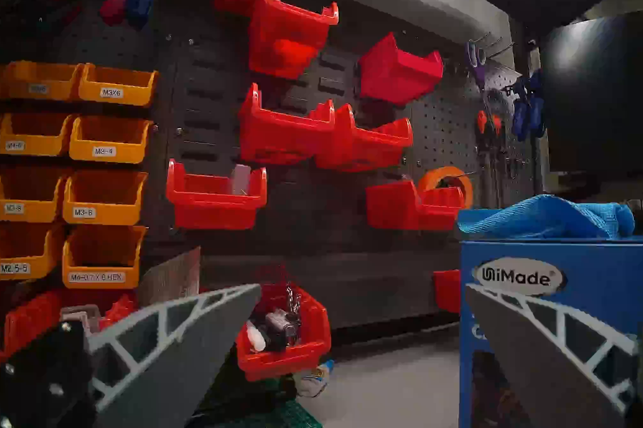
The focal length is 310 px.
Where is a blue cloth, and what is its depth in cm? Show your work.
Position in the image: (541, 216)
Opposite edges: (458, 216), (633, 216)
Size in pixels = 633 - 458 = 175 px
True size ≈ 15.1 cm
Depth = focal length * true size / size in pixels = 310 * 15.1 / 175 = 26.7 cm
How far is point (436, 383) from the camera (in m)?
0.47
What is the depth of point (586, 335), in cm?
6.7
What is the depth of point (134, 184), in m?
0.40
